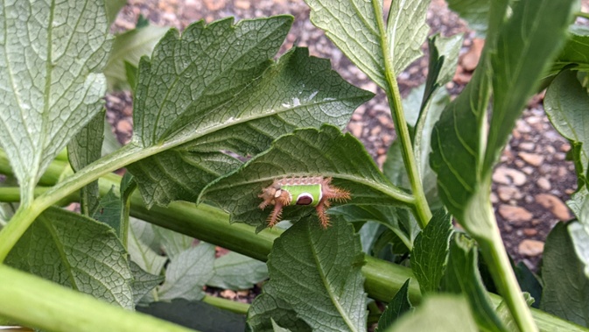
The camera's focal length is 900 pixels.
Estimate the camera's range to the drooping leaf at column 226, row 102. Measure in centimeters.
21.1

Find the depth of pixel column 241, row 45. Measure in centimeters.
20.5

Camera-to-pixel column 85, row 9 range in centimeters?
19.8

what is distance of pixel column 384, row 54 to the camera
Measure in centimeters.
21.8

